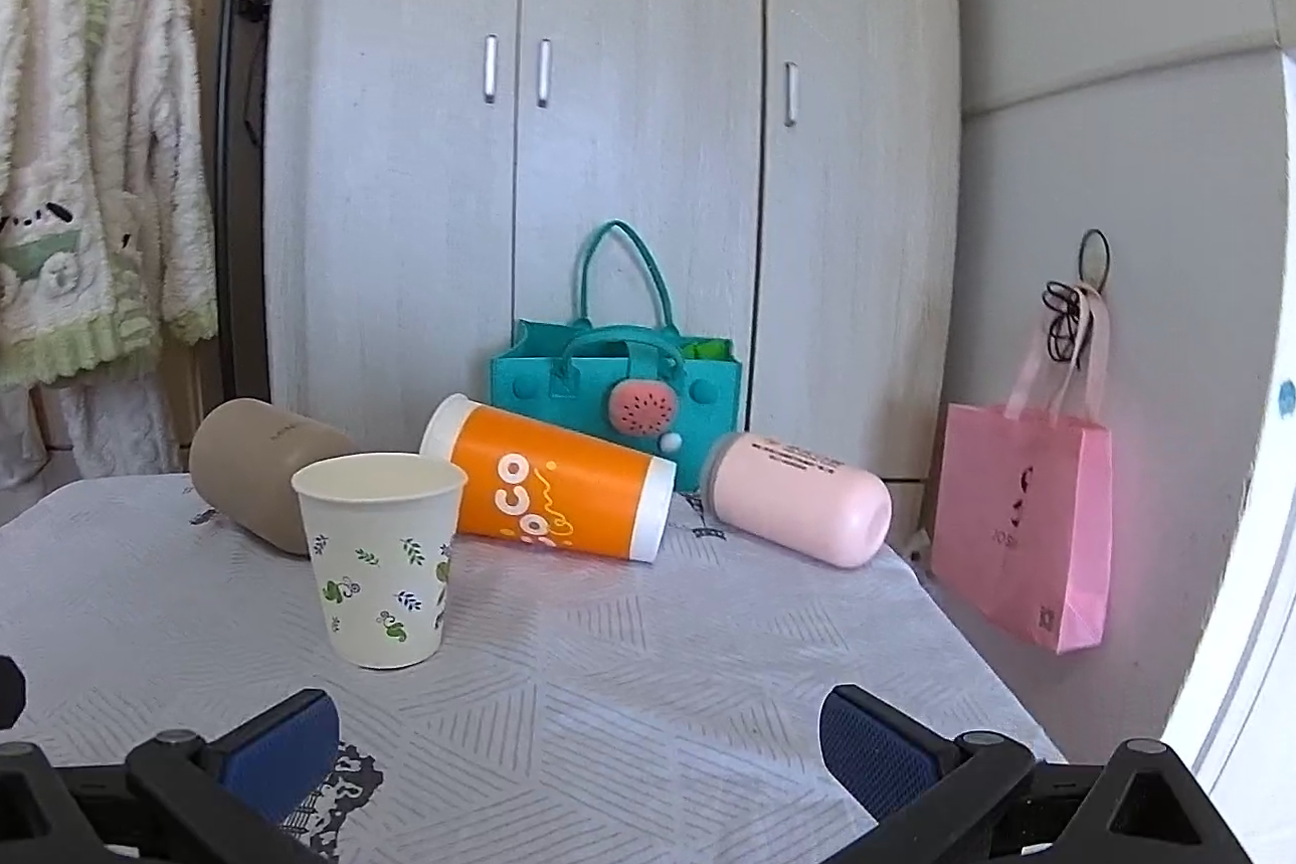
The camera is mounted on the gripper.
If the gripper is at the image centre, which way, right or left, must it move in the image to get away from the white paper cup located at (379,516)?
right
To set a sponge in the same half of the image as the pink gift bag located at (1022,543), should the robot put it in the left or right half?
right
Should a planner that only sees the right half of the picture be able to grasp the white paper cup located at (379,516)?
no
